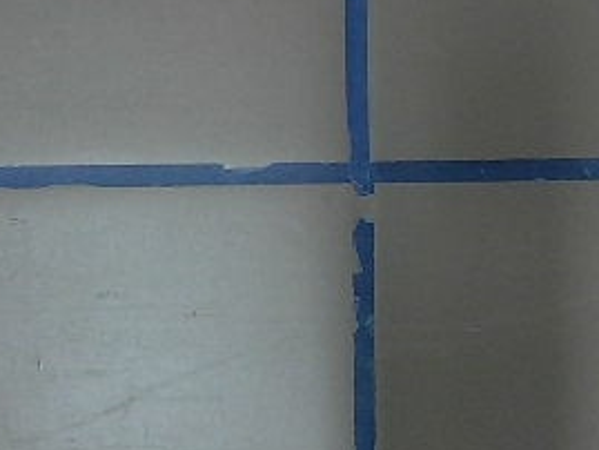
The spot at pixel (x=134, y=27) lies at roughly 18 inches from the camera.
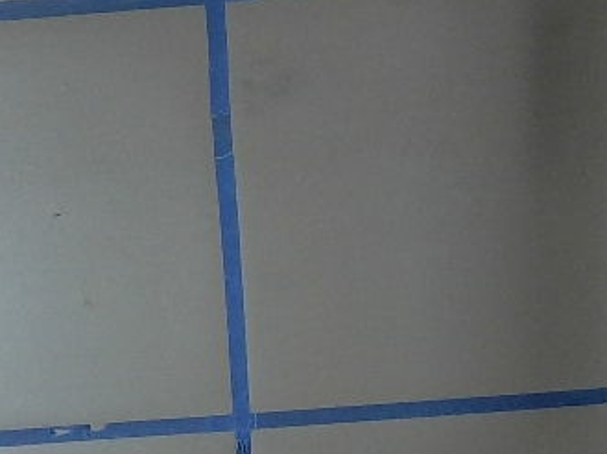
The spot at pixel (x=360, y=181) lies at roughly 19 inches from the camera.
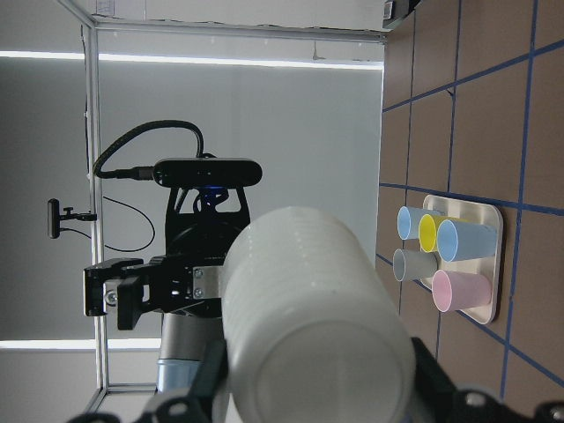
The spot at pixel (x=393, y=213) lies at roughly 48 inches from the camera.
